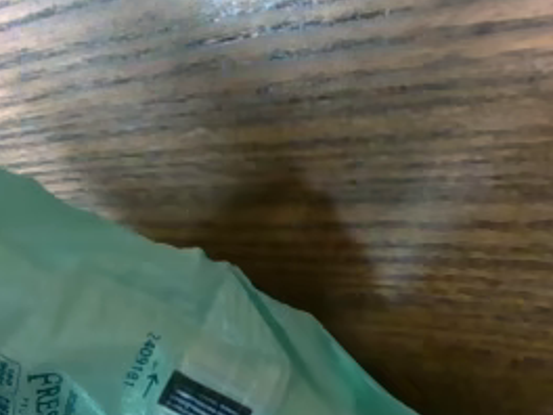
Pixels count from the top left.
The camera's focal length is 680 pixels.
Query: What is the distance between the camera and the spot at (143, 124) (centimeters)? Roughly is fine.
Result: 10cm
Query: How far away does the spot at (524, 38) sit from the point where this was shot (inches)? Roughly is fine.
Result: 3in
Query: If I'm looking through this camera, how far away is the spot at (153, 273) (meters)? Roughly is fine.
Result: 0.09m
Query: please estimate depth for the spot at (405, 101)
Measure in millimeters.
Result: 79mm
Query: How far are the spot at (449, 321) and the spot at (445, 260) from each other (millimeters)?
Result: 8mm
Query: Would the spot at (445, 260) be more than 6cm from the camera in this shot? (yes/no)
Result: yes
